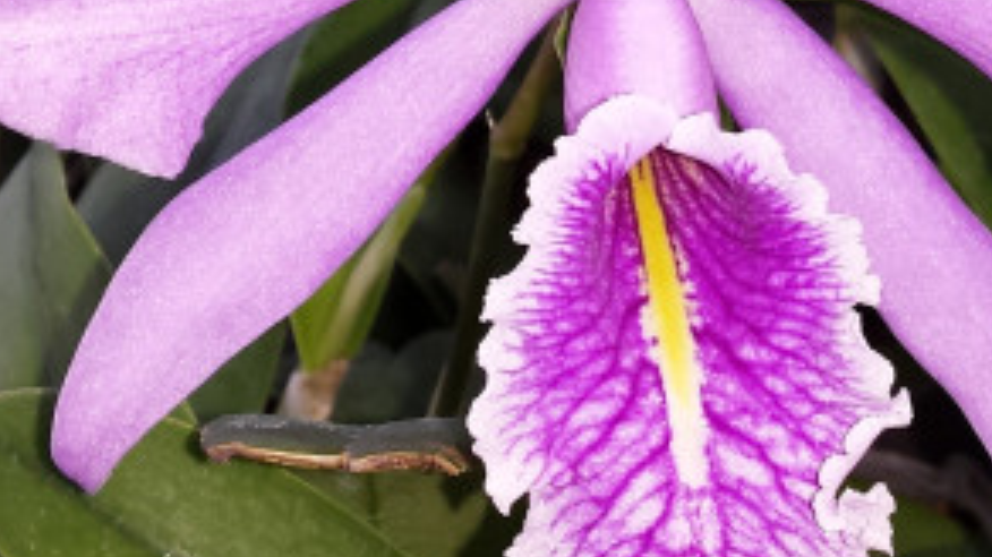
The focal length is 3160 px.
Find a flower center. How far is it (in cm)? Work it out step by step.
Pixel: (670, 331)
Opposite edges: (643, 157), (698, 483)
Span in the image = √((698 − 643)² + (483 − 157)²) = 331 px
True span ≈ 2.8 cm
Depth = focal length × true span ÷ span in the image = 3160 × 2.8 ÷ 331 = 26.7 cm
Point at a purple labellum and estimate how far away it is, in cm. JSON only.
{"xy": [684, 388], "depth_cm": 26.7}
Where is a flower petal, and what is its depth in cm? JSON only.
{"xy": [908, 249], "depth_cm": 27.5}
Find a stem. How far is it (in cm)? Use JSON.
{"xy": [504, 181], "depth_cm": 30.5}
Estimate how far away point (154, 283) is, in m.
0.267
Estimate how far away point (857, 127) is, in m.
0.277
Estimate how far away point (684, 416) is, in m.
0.266
